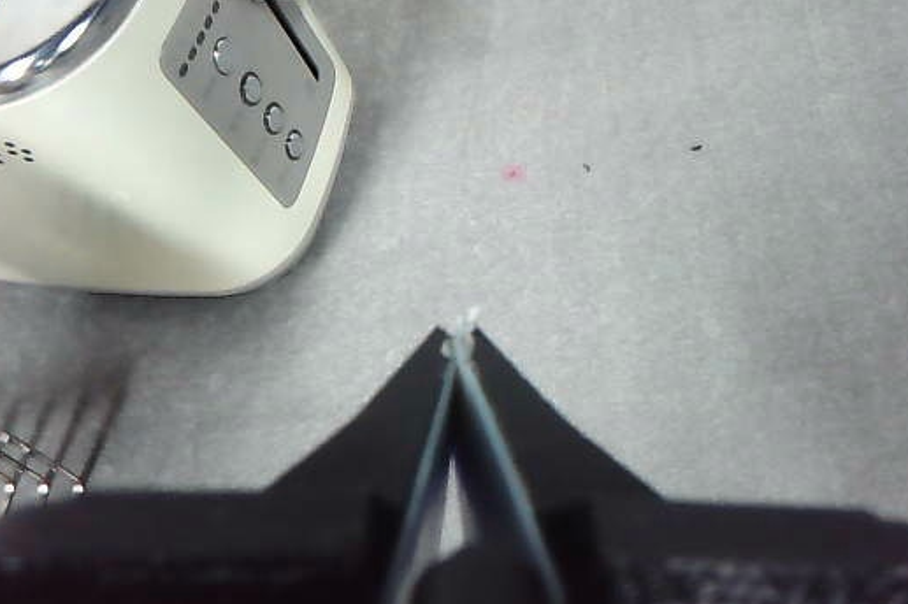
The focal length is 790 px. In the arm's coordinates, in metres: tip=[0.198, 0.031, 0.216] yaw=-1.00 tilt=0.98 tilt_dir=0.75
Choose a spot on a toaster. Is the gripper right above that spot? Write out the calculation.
Toaster: pixel (123, 107)
Where the gripper would land: (602, 555)
Gap right in the picture ≈ -0.134 m
Gap up in the picture ≈ 0.118 m
Picture right, in the arm's axes = (cos(yaw), sin(yaw)) = (cos(-1.00), sin(-1.00)) = (0.540, -0.841)
Picture up, in the arm's axes = (-sin(yaw), cos(yaw)) = (0.841, 0.540)
Move = gap right · picture right + gap up · picture up = -0.134 · (0.540, -0.841) + 0.118 · (0.841, 0.540) = (0.027, 0.176) m
Target = tip + move = (0.198, 0.031) + (0.027, 0.176) = (0.225, 0.207) m
Distance to move = √(0.027² + 0.176²) = 0.178 m
Lined up (within 0.02 m)? 0.178 ≥ 0.02, so no
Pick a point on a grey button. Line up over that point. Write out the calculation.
Grey button: pixel (274, 113)
Where the gripper would land: (602, 555)
Gap right in the picture ≈ -0.116 m
Gap up in the picture ≈ 0.162 m
Picture right, in the arm's axes = (cos(yaw), sin(yaw)) = (cos(-1.00), sin(-1.00)) = (0.540, -0.841)
Picture up, in the arm's axes = (-sin(yaw), cos(yaw)) = (0.841, 0.540)
Move = gap right · picture right + gap up · picture up = -0.116 · (0.540, -0.841) + 0.162 · (0.841, 0.540) = (0.074, 0.185) m
Target = tip + move = (0.198, 0.031) + (0.074, 0.185) = (0.272, 0.216) m
Distance to move = √(0.074² + 0.185²) = 0.199 m
Lined up before the move (within 0.02 m)? 0.199 ≥ 0.02, so no
